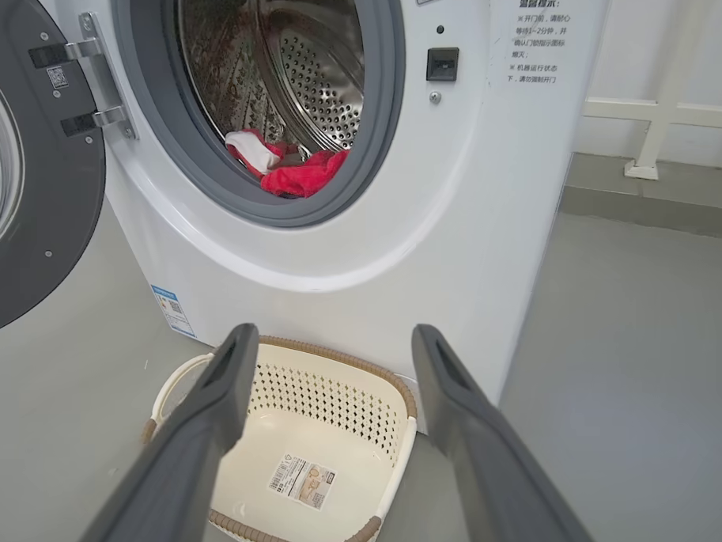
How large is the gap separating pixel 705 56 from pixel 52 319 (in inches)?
60.71

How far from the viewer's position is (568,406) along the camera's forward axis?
22.14 inches

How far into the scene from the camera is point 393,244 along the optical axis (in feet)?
1.240

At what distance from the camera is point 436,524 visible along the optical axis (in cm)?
44.4

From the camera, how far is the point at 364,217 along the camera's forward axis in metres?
0.383

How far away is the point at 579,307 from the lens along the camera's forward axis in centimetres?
71.9

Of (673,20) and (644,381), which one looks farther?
(673,20)

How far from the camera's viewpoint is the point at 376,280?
0.396 metres

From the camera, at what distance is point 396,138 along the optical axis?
0.324m

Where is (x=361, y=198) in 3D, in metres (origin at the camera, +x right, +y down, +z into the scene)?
(0.000, -0.069, 0.372)

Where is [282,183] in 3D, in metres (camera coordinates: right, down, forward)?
(-0.095, -0.106, 0.462)

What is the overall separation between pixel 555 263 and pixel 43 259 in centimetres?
86.3

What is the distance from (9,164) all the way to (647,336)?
0.897 meters

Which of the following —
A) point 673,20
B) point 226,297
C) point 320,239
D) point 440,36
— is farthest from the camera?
point 673,20

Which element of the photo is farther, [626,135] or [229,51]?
[626,135]

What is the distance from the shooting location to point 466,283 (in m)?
0.351

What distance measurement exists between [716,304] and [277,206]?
76.8 cm

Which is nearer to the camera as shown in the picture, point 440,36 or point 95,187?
point 440,36

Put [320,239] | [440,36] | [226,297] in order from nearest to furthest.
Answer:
[440,36]
[320,239]
[226,297]

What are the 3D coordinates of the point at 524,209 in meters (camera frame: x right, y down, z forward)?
(0.118, -0.044, 0.293)

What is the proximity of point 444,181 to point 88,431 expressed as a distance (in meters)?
0.631

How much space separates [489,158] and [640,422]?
1.533ft

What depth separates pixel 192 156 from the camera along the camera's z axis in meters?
0.452
